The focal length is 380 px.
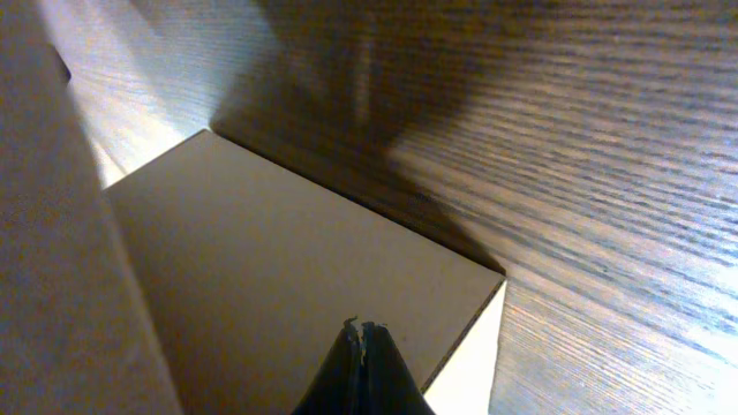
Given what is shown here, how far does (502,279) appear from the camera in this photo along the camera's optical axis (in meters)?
0.12

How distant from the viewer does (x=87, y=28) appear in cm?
28.3

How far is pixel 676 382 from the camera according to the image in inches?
3.77

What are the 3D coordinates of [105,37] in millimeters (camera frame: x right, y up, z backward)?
(-185, 120, -264)

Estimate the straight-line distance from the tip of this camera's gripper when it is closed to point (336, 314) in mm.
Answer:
25

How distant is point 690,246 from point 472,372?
82mm

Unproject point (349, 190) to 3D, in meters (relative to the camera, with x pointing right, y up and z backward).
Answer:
(-0.006, 0.006, -0.153)

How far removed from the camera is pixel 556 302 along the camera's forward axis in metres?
0.11

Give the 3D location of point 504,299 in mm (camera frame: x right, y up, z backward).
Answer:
(47, -31, -126)

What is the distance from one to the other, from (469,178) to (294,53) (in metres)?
0.07

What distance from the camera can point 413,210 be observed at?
0.427 ft

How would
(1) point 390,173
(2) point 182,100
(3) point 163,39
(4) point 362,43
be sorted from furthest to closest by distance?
(2) point 182,100
(3) point 163,39
(1) point 390,173
(4) point 362,43

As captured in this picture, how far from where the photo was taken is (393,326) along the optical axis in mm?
112

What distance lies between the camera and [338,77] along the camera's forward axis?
11.4 cm

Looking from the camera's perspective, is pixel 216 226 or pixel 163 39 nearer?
pixel 216 226

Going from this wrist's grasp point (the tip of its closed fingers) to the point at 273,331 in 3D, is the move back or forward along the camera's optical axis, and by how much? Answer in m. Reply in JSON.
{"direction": "forward", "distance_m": 0.022}

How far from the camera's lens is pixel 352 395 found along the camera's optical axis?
0.06 meters

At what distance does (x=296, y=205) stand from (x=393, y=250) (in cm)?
5.0

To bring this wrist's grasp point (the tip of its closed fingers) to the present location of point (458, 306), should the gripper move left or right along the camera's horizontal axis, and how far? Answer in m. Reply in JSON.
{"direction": "right", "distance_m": 0.028}

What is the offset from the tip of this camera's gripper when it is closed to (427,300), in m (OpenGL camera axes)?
(0.019, 0.006, -0.022)

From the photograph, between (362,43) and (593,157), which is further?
(362,43)

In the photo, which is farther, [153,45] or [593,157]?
[153,45]

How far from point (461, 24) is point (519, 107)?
0.069 feet

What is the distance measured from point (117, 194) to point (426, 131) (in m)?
0.16

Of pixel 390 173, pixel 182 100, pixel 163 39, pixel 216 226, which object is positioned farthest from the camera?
pixel 182 100

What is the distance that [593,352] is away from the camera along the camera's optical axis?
0.11 metres

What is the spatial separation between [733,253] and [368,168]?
0.10 meters
